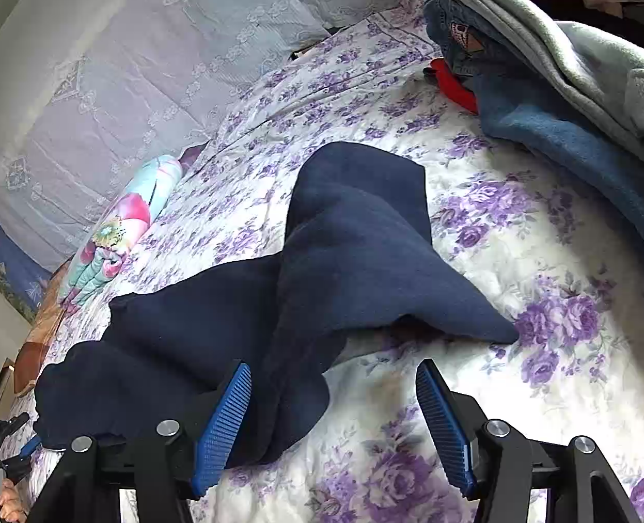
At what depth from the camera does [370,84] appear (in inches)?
21.33

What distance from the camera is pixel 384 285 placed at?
0.115 metres

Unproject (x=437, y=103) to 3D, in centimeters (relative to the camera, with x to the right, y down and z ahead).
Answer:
(13.6, -19.3, 33.2)

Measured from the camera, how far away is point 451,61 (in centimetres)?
31.0

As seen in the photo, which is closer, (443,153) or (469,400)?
(469,400)

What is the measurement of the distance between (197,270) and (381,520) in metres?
0.334

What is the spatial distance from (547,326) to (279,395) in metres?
0.118

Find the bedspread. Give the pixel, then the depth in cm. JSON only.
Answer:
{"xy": [565, 253], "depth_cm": 12.1}

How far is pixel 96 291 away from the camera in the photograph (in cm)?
67.3

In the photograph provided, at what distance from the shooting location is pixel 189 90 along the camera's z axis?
0.759 metres

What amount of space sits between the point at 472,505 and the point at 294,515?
8.1 centimetres

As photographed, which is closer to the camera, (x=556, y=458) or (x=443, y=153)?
(x=556, y=458)

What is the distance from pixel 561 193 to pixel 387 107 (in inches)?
12.87

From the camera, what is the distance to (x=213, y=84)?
745mm

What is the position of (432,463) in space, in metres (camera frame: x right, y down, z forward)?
(0.042, 0.077, 0.098)

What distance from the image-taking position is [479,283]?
5.65 inches

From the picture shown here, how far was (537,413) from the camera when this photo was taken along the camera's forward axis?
0.087m

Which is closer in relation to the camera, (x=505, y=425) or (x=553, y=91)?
(x=505, y=425)
